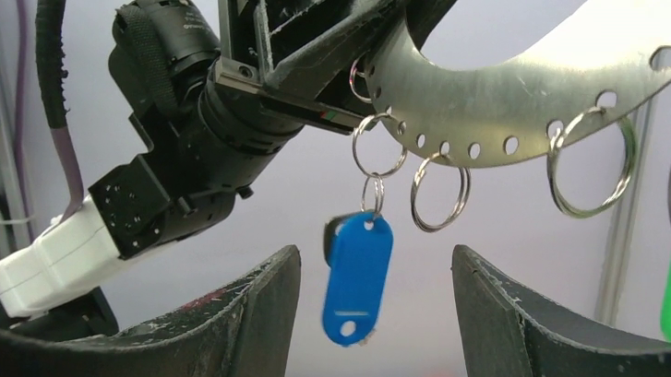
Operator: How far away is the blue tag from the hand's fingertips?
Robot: 0.9 cm
